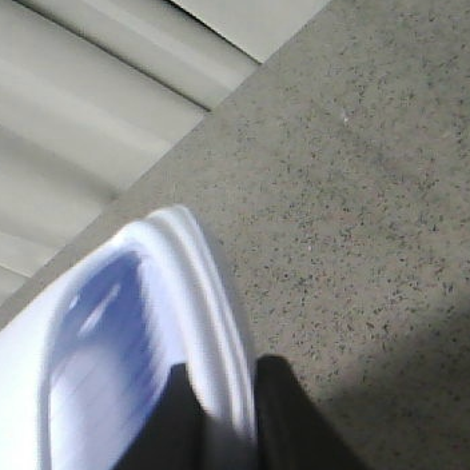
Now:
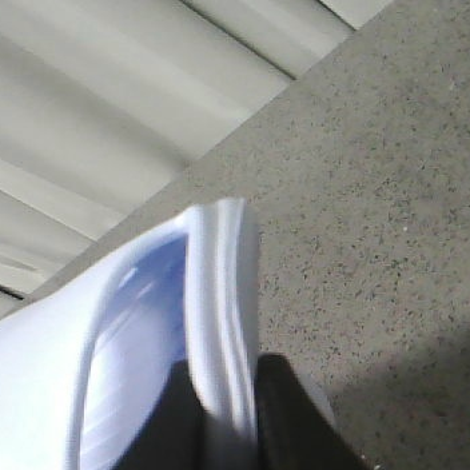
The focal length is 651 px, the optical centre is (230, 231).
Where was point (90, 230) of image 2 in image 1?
[23, 267]
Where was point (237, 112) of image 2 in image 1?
[158, 145]
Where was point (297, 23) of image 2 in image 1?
[205, 60]
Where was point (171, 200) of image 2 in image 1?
[102, 232]
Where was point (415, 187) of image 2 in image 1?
[316, 209]
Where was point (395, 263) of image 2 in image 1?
[302, 280]
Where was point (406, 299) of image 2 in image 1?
[312, 313]
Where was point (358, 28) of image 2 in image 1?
[263, 62]
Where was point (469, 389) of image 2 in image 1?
[366, 391]
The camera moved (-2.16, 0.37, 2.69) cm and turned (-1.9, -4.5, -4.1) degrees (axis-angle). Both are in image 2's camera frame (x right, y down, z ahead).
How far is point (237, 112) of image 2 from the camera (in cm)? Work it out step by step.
Same point in image 1: (158, 145)
Lens distortion: small
With the camera's turn undone = (158, 145) rotated by (1.9, 4.5, 4.1) degrees = (216, 120)
Parallax in x = 216 - 237 = -21 px
Pixels from centre = 216 - 230 = -14 px
Depth = (focal length × move right - pixels from centre × move ahead) / parallax = (651 × (-2.16) - (-14) × 2.69) / (-21) = (-1406.16 - (-37.66)) / (-21) = -1368.5 / (-21) = 65.2 cm
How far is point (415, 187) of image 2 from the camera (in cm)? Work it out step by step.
Same point in image 1: (316, 209)
Lens distortion: small
With the camera's turn undone = (316, 209) rotated by (1.9, 4.5, 4.1) degrees = (371, 195)
Parallax in x = 371 - 415 = -44 px
Pixels from centre = 371 - 230 = 141 px
Depth = (focal length × move right - pixels from centre × move ahead) / parallax = (651 × (-2.16) - 141 × 2.69) / (-44) = (-1406.16 - 379.29) / (-44) = -1785.45 / (-44) = 40.6 cm
